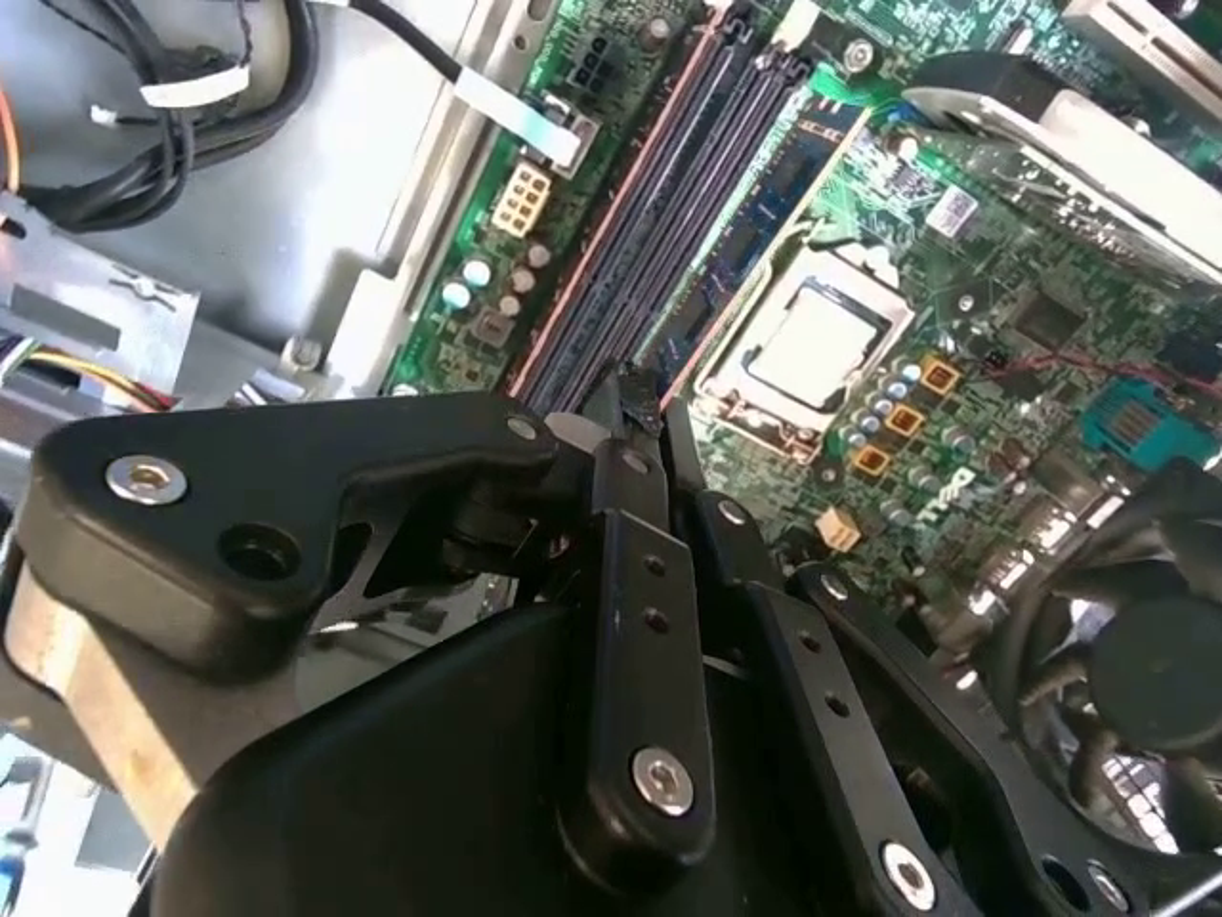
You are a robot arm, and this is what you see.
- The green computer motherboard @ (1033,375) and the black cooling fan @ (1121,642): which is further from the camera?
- Seen from the camera, of the green computer motherboard @ (1033,375) and the black cooling fan @ (1121,642) the further one is the green computer motherboard.
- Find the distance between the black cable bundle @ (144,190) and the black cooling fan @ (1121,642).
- The estimated distance from the black cooling fan @ (1121,642) to the black cable bundle @ (144,190) is 31.0 cm.
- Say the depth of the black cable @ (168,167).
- In this image, the depth of the black cable @ (168,167) is roughly 20.8 cm.
